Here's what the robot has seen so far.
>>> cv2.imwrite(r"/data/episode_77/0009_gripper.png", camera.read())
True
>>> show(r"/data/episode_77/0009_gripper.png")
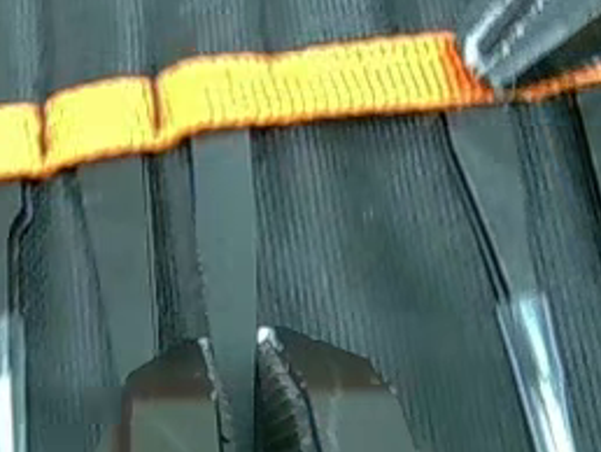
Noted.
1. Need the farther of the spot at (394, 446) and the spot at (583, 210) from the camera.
spot at (583, 210)
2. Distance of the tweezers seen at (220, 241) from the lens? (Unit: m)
0.113
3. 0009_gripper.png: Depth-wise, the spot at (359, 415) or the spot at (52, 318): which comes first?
spot at (359, 415)
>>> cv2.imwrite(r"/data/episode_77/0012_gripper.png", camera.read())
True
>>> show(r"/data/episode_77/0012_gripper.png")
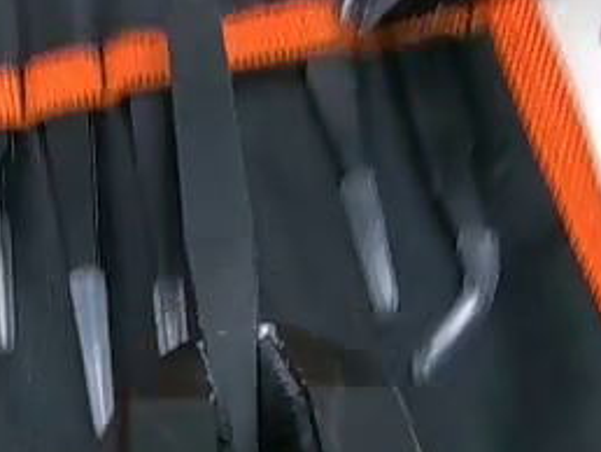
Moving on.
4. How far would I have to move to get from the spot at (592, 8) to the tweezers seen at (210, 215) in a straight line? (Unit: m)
0.090
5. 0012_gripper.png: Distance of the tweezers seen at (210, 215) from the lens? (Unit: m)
0.111
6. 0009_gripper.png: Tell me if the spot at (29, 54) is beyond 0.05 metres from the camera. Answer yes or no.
yes
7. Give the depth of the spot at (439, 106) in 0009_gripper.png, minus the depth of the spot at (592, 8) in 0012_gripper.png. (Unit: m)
-0.051
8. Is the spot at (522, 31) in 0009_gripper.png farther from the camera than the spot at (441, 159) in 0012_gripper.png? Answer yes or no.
no
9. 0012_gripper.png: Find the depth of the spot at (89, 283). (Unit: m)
0.148
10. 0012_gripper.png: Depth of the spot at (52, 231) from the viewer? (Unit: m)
0.153
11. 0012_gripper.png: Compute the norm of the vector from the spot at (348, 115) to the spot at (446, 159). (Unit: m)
0.018
